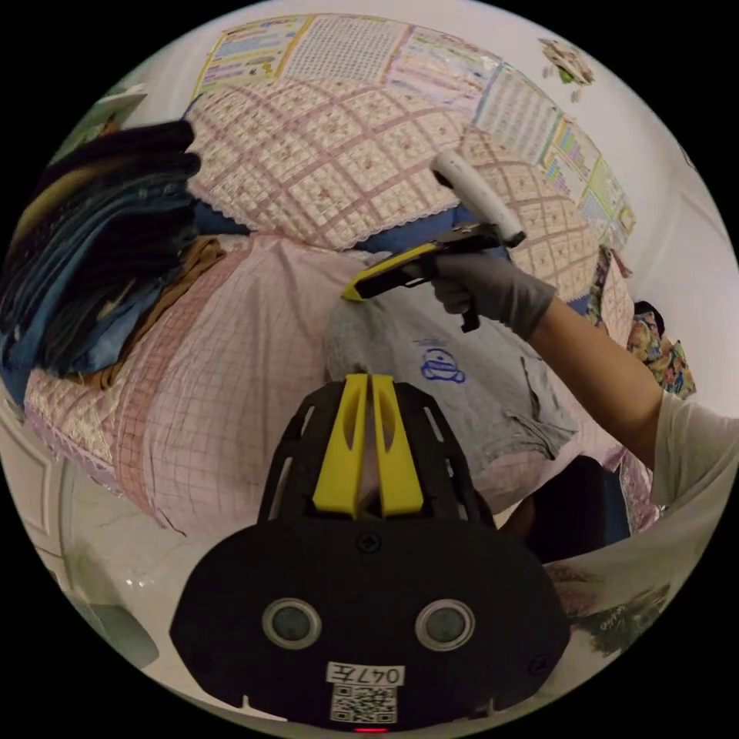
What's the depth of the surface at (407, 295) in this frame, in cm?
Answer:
52.5
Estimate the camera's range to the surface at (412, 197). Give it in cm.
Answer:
53.5
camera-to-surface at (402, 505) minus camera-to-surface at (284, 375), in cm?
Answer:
-22.7
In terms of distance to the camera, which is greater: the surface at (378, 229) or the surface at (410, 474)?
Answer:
surface at (378, 229)
